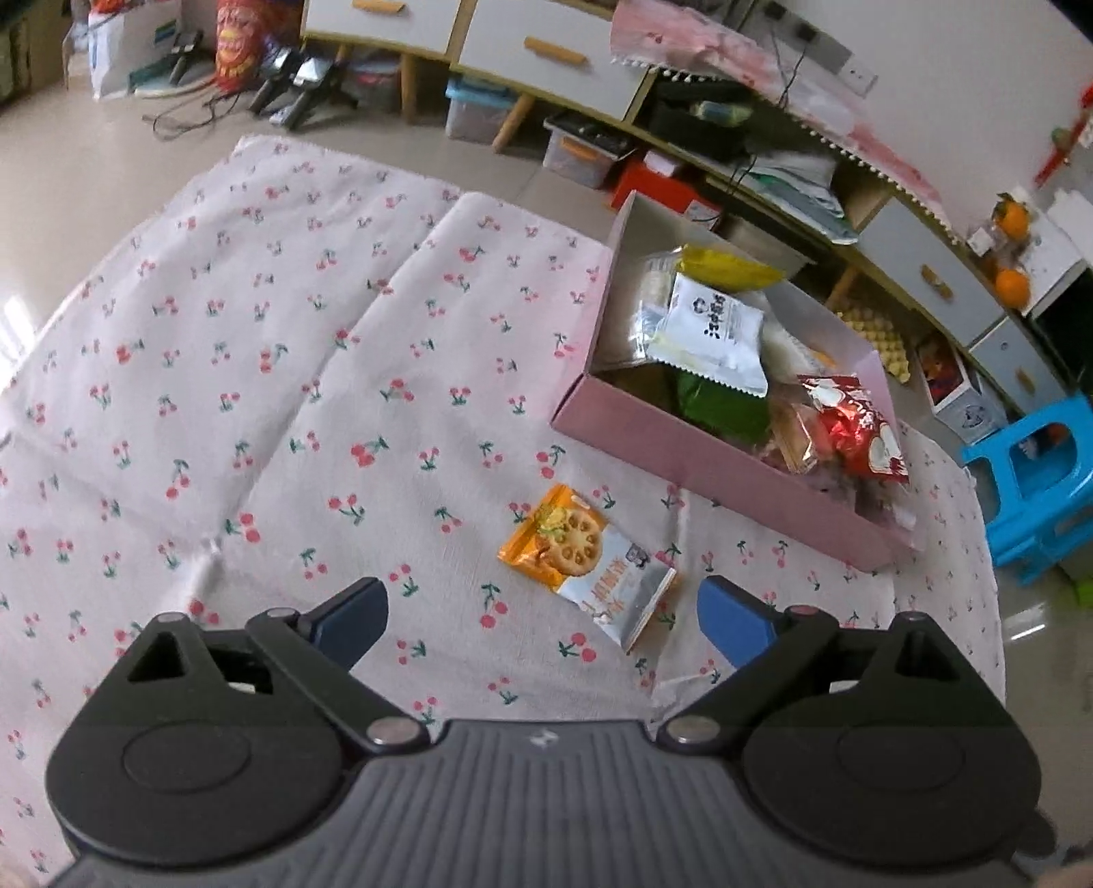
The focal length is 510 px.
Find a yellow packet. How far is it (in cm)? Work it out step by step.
Location: (567, 547)
Endpoints: (528, 518), (653, 611)
Size in the image = sqrt((653 - 528)^2 + (611 - 518)^2) = 156 px
Physical size ≈ 7.0 cm
Distance from the camera = focal length * physical size / size in the image = 510 * 7.0 / 156 = 22.9 cm
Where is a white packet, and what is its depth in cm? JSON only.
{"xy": [708, 334], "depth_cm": 24.6}
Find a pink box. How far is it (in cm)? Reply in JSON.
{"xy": [598, 414], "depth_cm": 24.0}
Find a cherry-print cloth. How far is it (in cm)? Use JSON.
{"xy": [301, 386], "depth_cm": 22.6}
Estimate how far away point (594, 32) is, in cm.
68.1
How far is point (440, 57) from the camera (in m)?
0.776
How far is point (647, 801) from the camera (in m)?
0.046
